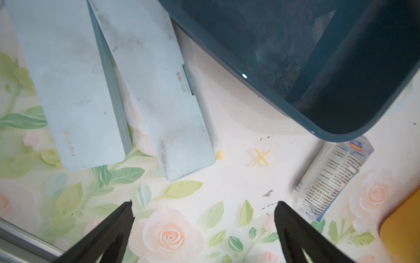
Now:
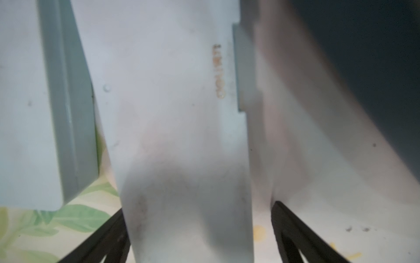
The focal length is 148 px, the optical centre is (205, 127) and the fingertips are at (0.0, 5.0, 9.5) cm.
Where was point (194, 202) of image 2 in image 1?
[184, 137]
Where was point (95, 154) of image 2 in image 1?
[129, 135]
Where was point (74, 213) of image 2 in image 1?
[122, 173]
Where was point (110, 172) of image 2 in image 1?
[138, 143]
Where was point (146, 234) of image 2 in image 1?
[167, 159]
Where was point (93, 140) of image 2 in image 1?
[127, 128]
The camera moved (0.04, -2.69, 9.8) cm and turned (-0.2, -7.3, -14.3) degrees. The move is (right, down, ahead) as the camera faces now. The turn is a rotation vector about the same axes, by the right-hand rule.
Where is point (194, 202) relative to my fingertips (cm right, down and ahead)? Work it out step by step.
Same point in image 1: (184, 137)
Lens distortion: small
With the camera's turn undone = (184, 137) rotated by (0.2, 7.3, 14.3) degrees = (201, 133)
Shift in y = 133 − 202 = -69 px
Pixels from centre = 133 − 127 = 6 px
Depth = (focal length × move down − pixels from centre × move ahead) ÷ shift = (148 × (-2.69) − 6 × 9.8) ÷ (-69) = (-398.12 − 58.8) ÷ (-69) = -456.92 ÷ (-69) = 6.6 cm
Right of the camera ≈ -0.5 cm
Down from the camera ≈ 3.2 cm
Offset = (right, down, depth) − fingertips = (-0.5, 3.2, 6.6) − (0.0, 5.0, 9.5) = (-0.5, -1.8, -2.9) cm
Between the fingers? no
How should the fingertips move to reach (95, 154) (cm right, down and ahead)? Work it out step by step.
Same point in image 1: (129, 135)
Lens distortion: small
With the camera's turn undone = (129, 135) rotated by (0.2, 7.3, 14.3) degrees = (152, 118)
Shift in x = 152 − 95 = 57 px
Pixels from centre = 152 − 205 = -53 px
Depth = (focal length × move right − pixels from centre × move ahead) ÷ shift = (148 × 0.04 − (-53) × 9.8) ÷ 57 = (5.92 − (-519.4)) ÷ 57 = 525.32 ÷ 57 = 9.2 cm
Right of the camera = (x − centre x) × depth ÷ focal length = (95 − 205) × 9.2 ÷ 148 = -6.8 cm
Down from the camera = (y − centre y) × depth ÷ focal length = (154 − 127) × 9.2 ÷ 148 = 1.7 cm
Offset = (right, down, depth) − fingertips = (-6.8, 1.7, 9.2) − (0.0, 5.0, 9.5) = (-6.8, -3.3, -0.3) cm
Between the fingers? no
